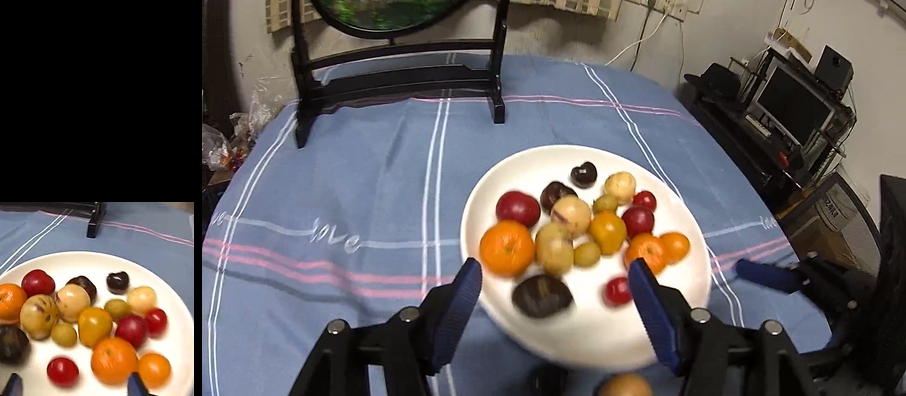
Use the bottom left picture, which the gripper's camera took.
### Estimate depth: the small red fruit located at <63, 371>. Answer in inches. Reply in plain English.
The small red fruit located at <63, 371> has a depth from the camera of 8 inches.

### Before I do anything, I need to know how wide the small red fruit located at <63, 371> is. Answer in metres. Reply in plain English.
Width-wise, the small red fruit located at <63, 371> comes in at 0.03 metres.

